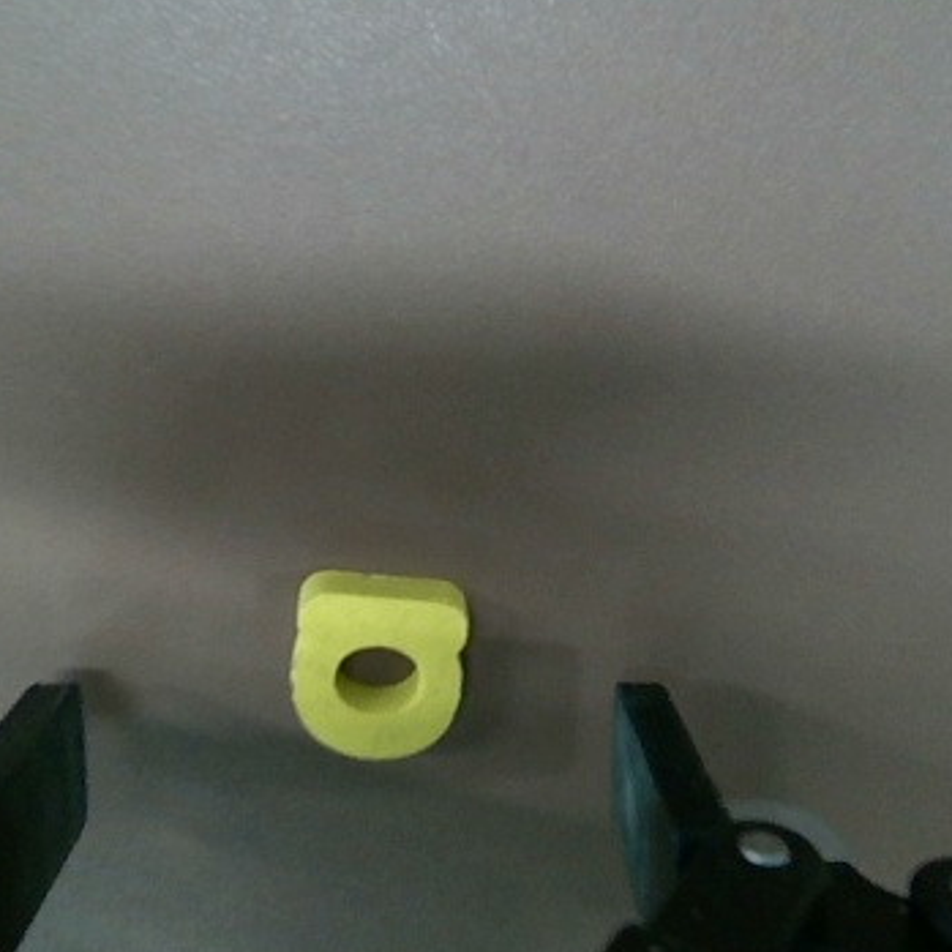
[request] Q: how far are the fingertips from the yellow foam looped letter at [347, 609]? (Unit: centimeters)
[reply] 3.0
